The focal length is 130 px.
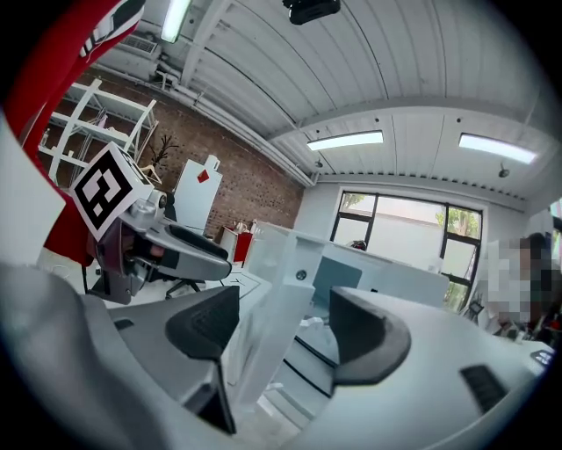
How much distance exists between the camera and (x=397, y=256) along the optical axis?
2.235 metres

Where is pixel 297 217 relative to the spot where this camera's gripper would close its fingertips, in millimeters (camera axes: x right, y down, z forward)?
(473, -201, 3734)

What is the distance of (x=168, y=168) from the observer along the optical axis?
64.14 inches

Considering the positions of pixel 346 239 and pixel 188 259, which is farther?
pixel 346 239

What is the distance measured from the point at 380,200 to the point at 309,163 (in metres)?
2.036

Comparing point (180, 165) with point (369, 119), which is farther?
point (180, 165)

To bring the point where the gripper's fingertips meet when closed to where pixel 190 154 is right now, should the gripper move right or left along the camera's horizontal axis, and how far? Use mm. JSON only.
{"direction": "left", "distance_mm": 1495}

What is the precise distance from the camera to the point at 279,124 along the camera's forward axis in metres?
2.283

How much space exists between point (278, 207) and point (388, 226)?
8.668 ft

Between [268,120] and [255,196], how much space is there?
158.6 cm

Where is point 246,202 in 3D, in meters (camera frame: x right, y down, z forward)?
(-0.734, -0.420, 2.708)

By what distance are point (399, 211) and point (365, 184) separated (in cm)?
101.2

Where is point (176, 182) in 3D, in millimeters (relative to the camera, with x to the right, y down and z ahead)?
(-1719, -657, 1781)

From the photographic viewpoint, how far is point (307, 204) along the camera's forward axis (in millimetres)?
3898

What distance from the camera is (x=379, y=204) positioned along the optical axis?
274.9 cm

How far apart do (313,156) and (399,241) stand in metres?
2.791

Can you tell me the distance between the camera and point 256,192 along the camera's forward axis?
2798 mm

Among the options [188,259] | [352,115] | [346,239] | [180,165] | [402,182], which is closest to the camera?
[188,259]

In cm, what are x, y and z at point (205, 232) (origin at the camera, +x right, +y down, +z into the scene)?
(-144.0, 18.9, 232.7)

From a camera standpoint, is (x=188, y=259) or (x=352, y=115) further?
(x=352, y=115)

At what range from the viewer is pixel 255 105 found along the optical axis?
6.308ft

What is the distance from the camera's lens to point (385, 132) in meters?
1.443

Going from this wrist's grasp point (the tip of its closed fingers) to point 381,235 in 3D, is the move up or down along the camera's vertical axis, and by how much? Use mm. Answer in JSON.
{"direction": "down", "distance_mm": 231}

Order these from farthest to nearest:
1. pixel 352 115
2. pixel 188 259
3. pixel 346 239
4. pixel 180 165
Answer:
pixel 346 239, pixel 180 165, pixel 352 115, pixel 188 259

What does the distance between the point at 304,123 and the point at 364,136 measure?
3.429ft

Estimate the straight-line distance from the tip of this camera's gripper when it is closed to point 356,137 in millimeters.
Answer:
2092

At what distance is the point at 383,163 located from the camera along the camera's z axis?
2083mm
